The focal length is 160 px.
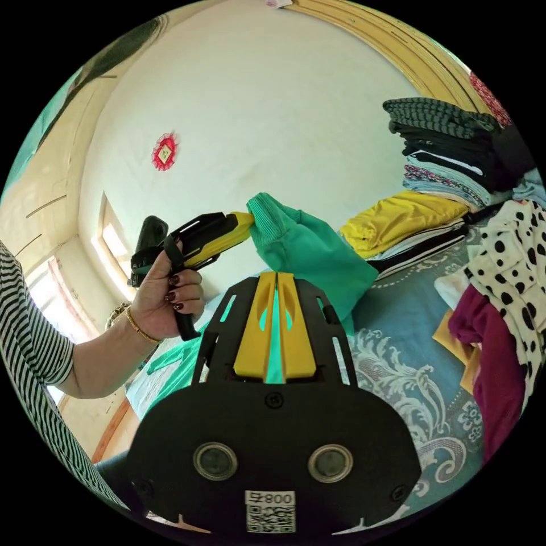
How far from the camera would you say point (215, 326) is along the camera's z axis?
76mm

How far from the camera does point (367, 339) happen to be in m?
0.301

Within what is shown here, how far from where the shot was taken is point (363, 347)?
0.293 metres

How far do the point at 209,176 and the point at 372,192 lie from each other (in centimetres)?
113.1

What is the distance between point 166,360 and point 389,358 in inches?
51.93

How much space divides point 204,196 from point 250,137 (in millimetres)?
555

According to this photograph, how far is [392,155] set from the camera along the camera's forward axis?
0.660 metres

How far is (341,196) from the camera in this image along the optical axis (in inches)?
34.87

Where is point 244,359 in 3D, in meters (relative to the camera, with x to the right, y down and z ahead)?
(-0.013, 0.035, 0.063)

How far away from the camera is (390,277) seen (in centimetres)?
39.6

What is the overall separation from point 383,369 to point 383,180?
1051 mm

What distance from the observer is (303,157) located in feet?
2.682

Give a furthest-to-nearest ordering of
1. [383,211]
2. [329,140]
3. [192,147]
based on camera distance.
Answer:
1. [192,147]
2. [329,140]
3. [383,211]

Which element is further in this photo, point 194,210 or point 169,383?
point 194,210

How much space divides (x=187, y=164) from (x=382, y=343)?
1.533 m

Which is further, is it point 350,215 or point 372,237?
point 350,215

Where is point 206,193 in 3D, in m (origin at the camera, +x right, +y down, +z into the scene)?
(-0.534, -0.649, 1.067)

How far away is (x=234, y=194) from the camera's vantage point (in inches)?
40.70

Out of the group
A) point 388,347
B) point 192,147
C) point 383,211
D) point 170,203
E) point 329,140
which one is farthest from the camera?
point 170,203

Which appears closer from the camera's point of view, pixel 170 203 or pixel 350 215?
pixel 350 215

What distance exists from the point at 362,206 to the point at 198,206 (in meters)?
1.206

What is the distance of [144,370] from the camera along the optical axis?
1046mm

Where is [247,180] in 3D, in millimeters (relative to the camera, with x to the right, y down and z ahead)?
(-194, -658, 965)
